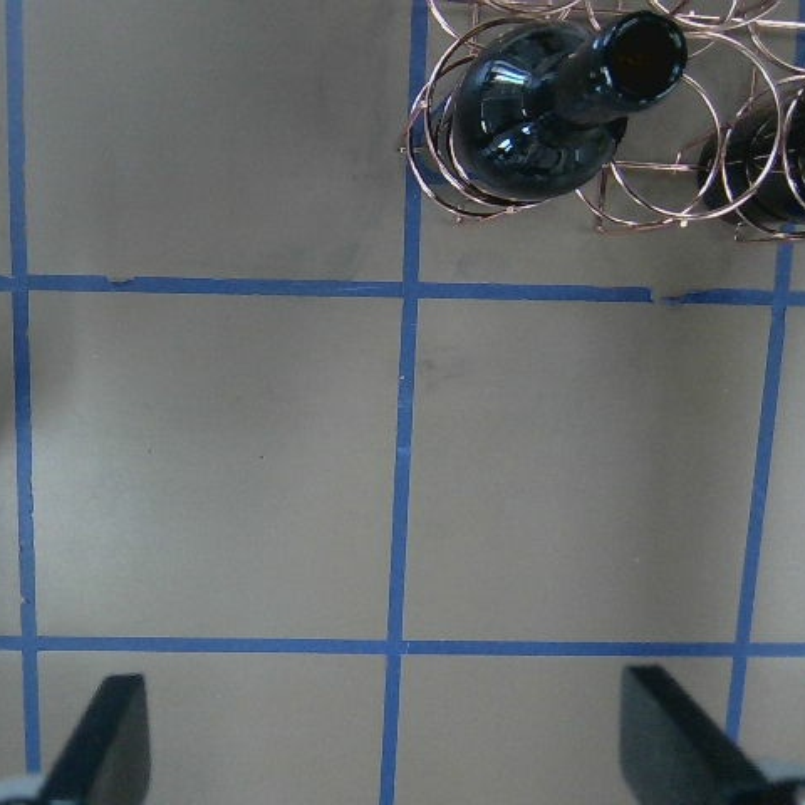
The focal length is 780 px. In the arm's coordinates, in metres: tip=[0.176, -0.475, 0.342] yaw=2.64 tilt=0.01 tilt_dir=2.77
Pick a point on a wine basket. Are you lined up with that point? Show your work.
Wine basket: pixel (664, 188)
Going straight down, the gripper lands at: (335, 443)
Offset right in the picture ≈ 0.207 m
Offset up in the picture ≈ 0.159 m
Picture right, in the arm's axes = (cos(yaw), sin(yaw)) = (cos(2.64), sin(2.64)) = (-0.877, 0.481)
Picture up, in the arm's axes = (-sin(yaw), cos(yaw)) = (-0.481, -0.877)
Move = offset right * picture right + offset up * picture up = 0.207 * (-0.877, 0.481) + 0.159 * (-0.481, -0.877) = (-0.258, -0.040) m
New position = tip + move = (0.176, -0.475) + (-0.258, -0.040) = (-0.082, -0.515) m
Distance to move = sqrt((-0.258)^2 + (-0.040)^2) = 0.261 m
Lined up (within 0.02 m)? 0.261 >= 0.02, so no
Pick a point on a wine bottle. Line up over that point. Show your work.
Wine bottle: pixel (542, 101)
Going straight down, the gripper lands at: (335, 443)
Offset right in the picture ≈ 0.073 m
Offset up in the picture ≈ 0.158 m
Picture right, in the arm's axes = (cos(yaw), sin(yaw)) = (cos(2.64), sin(2.64)) = (-0.877, 0.481)
Picture up, in the arm's axes = (-sin(yaw), cos(yaw)) = (-0.481, -0.877)
Move = offset right * picture right + offset up * picture up = 0.073 * (-0.877, 0.481) + 0.158 * (-0.481, -0.877) = (-0.140, -0.103) m
New position = tip + move = (0.176, -0.475) + (-0.140, -0.103) = (0.036, -0.578) m
Distance to move = sqrt((-0.140)^2 + (-0.103)^2) = 0.174 m
Already lined up (within 0.02 m)? 0.174 >= 0.02, so no
